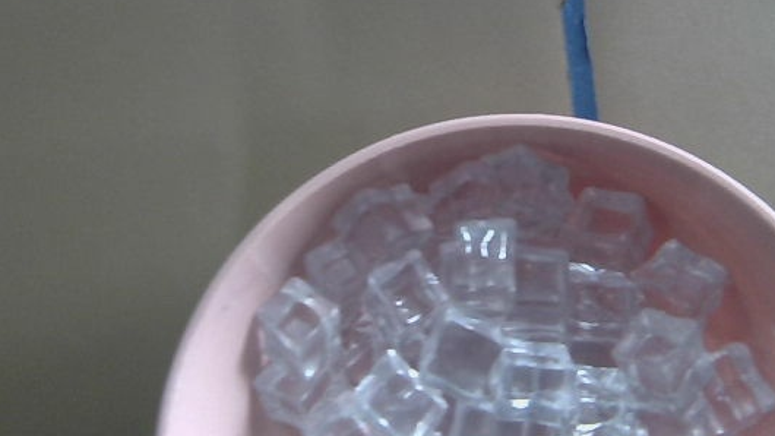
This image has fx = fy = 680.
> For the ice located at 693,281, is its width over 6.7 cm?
No
